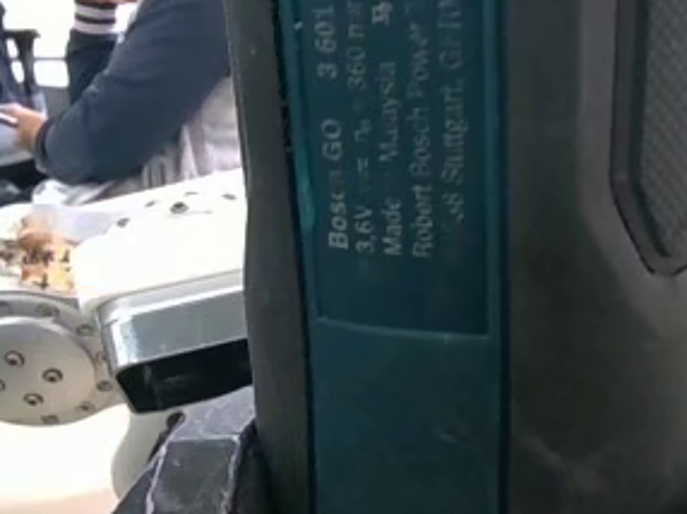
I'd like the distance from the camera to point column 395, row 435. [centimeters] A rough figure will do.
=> around 6 centimeters
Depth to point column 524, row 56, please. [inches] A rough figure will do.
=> around 2 inches
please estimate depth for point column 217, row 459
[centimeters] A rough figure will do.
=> around 7 centimeters
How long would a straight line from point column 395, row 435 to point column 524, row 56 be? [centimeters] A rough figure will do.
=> around 3 centimeters
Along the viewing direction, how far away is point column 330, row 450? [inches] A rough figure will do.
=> around 3 inches
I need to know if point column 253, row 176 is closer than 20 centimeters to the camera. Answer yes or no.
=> yes
